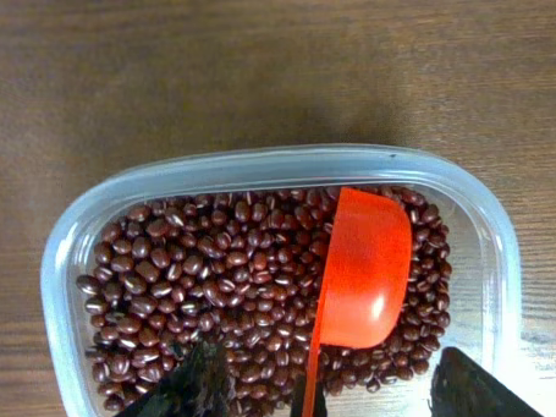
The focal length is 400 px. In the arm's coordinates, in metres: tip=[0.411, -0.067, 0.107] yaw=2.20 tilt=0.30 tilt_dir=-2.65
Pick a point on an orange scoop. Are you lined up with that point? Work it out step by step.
Orange scoop: pixel (368, 261)
Going straight down, the gripper lands at: (331, 303)
Offset right in the picture ≈ 0.013 m
Offset up in the picture ≈ 0.015 m
Picture right, in the arm's axes = (cos(yaw), sin(yaw)) = (cos(2.20), sin(2.20)) = (-0.589, 0.808)
Picture up, in the arm's axes = (-sin(yaw), cos(yaw)) = (-0.808, -0.589)
Move = offset right × picture right + offset up × picture up = 0.013 × (-0.589, 0.808) + 0.015 × (-0.808, -0.589) = (-0.020, 0.002) m
New position = tip + move = (0.411, -0.067) + (-0.020, 0.002) = (0.391, -0.065) m
Distance to move = √((-0.020)² + 0.002²) = 0.02010 m
Lined up (within 0.02 m)? 0.02010 ≥ 0.02, so no
